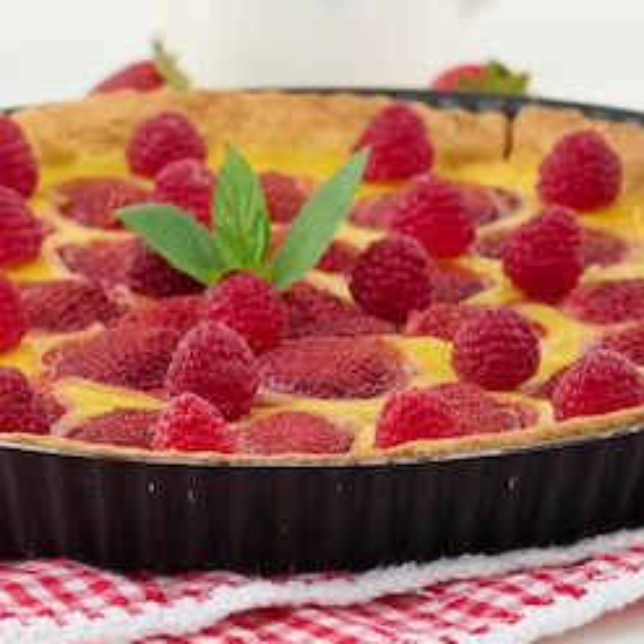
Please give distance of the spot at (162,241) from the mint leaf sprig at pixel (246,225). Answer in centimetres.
2.0

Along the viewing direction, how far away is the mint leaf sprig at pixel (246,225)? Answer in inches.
40.6

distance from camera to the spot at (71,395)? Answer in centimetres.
99.1

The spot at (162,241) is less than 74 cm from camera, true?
No.

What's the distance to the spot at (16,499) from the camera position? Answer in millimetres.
940

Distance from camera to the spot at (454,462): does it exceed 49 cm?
Yes.

